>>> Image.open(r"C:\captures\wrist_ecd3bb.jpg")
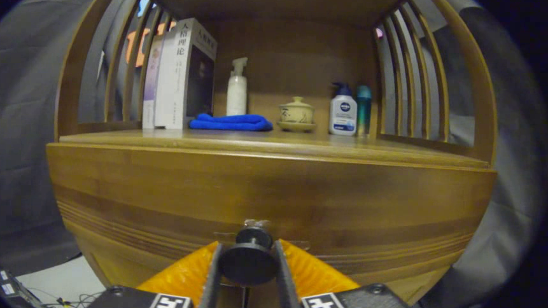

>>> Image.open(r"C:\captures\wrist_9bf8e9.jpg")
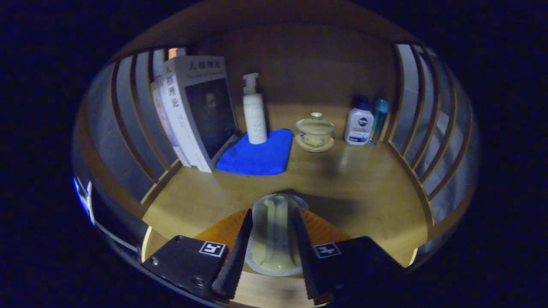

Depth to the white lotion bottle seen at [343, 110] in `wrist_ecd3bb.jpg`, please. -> 17.3 in
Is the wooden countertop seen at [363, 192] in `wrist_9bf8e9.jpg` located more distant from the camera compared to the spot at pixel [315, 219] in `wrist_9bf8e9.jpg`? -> yes
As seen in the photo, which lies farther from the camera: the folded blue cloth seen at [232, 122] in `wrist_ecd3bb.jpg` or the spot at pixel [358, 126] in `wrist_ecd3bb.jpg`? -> the spot at pixel [358, 126] in `wrist_ecd3bb.jpg`
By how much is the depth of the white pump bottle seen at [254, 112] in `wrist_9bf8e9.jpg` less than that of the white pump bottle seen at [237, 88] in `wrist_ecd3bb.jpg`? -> 6.2 in
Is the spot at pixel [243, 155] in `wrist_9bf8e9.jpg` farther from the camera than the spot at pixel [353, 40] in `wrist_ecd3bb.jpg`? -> no
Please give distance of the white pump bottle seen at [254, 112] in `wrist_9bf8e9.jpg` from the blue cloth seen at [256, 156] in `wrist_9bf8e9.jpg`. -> 4.2 in
